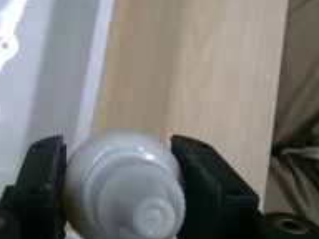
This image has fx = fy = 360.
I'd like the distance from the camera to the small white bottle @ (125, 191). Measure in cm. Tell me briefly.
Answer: The distance between the lens and the small white bottle @ (125, 191) is 7.9 cm.
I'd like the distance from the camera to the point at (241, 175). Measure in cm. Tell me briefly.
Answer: The distance between the lens and the point at (241, 175) is 30.7 cm.
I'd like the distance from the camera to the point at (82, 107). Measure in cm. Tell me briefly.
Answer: The distance between the lens and the point at (82, 107) is 17.0 cm.
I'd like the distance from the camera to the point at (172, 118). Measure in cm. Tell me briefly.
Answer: The distance between the lens and the point at (172, 118) is 30.7 cm.
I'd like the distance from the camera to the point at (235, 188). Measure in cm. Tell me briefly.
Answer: The distance between the lens and the point at (235, 188) is 8.0 cm.
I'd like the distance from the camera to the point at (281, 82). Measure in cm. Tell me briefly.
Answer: The distance between the lens and the point at (281, 82) is 43.3 cm.
